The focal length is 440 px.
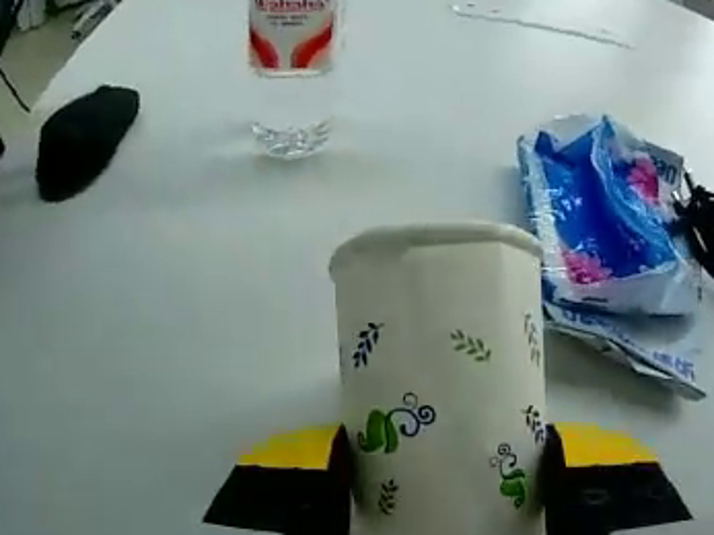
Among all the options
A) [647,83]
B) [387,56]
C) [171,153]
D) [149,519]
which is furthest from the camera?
[647,83]

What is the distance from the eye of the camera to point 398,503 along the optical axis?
9.0 centimetres

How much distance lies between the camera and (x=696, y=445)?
16.0 cm

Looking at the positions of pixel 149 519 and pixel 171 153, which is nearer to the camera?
pixel 149 519

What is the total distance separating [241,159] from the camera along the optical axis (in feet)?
0.864

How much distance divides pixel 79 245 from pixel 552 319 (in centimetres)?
25.4

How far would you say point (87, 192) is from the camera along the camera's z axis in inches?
9.42

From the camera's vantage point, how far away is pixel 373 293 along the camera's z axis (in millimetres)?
97

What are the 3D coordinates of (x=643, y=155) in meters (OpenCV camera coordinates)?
(0.198, -0.078, 0.249)

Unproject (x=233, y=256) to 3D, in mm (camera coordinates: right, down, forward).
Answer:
(-65, -5, 220)

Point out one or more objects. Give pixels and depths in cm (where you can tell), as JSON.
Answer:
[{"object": "round white table", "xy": [147, 282], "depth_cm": 20.6}, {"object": "water bottle", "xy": [295, 5]}, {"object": "blue tissue pack", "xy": [603, 223], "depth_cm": 21.2}, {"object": "paper cup", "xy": [437, 381], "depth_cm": 8.9}]

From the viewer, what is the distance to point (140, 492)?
0.147 m

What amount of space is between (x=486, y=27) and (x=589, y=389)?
430 millimetres

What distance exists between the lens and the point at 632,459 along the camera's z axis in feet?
0.238

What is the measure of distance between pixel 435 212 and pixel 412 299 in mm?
162

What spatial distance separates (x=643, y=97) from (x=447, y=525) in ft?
1.614

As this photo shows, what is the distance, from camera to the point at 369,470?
96 mm

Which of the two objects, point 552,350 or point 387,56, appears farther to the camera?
point 387,56
